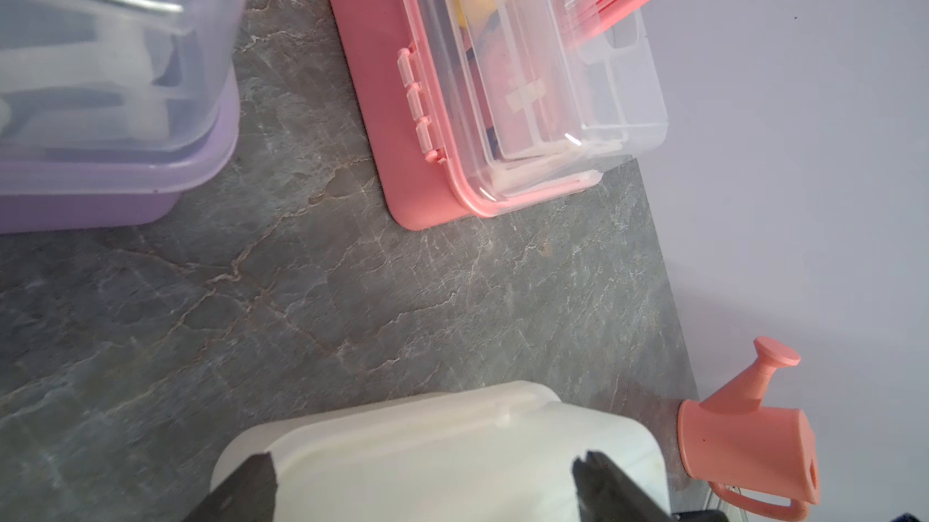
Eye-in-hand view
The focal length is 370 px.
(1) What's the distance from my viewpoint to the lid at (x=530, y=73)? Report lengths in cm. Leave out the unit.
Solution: 16.8
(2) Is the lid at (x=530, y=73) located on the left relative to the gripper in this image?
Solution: Nope.
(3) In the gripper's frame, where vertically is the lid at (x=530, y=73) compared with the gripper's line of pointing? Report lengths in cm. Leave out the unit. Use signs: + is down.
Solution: -8.5
